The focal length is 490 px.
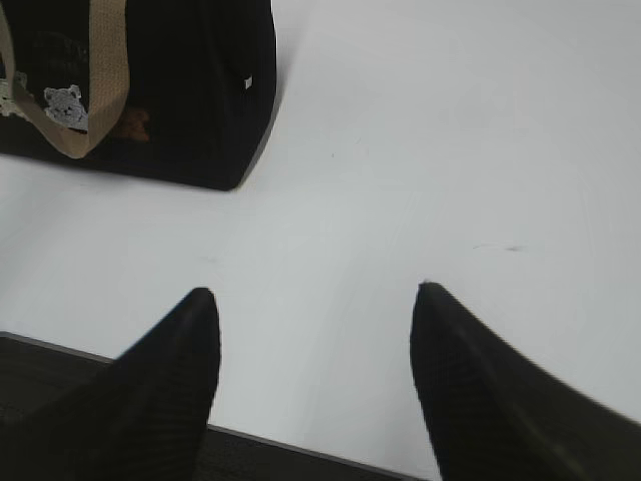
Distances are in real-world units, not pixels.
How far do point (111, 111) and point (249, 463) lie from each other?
0.839 feet

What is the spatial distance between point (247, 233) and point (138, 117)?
12.1cm

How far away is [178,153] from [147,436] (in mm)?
347

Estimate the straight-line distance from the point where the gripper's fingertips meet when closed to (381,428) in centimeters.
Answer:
22.6

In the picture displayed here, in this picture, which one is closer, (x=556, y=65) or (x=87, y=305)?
(x=87, y=305)

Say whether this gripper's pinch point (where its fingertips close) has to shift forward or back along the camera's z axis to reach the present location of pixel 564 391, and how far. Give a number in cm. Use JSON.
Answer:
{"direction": "back", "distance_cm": 4.5}

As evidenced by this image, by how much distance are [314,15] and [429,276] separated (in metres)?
0.333

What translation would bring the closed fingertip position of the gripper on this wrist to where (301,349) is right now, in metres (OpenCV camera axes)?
(-0.013, 0.063, 0.222)

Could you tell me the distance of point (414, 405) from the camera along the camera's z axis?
32.4cm

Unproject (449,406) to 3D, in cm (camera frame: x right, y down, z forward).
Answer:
(2.4, 3.5, 9.5)

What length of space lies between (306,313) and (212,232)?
0.335 feet

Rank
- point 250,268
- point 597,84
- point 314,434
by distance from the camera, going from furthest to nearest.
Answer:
point 597,84, point 250,268, point 314,434

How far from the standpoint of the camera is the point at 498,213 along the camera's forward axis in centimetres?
40.9

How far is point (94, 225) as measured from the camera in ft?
1.294

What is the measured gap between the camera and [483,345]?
0.293ft

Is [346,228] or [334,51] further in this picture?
[334,51]

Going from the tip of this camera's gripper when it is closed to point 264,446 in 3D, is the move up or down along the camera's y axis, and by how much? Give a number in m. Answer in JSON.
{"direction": "down", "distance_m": 0.113}

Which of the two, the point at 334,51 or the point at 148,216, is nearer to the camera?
the point at 148,216

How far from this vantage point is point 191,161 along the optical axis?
0.400 metres

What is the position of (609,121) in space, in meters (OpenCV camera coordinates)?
(0.271, -0.095, 0.468)

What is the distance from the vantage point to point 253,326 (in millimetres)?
352

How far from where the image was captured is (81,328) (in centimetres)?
34.8

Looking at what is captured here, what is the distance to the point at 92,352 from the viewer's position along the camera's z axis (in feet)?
1.115

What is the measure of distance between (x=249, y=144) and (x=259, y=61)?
7.0 cm

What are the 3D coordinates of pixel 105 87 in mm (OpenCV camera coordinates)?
(-150, -93, 342)

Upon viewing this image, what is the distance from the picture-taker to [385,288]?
0.370m

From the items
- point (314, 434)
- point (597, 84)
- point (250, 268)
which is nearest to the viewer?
point (314, 434)
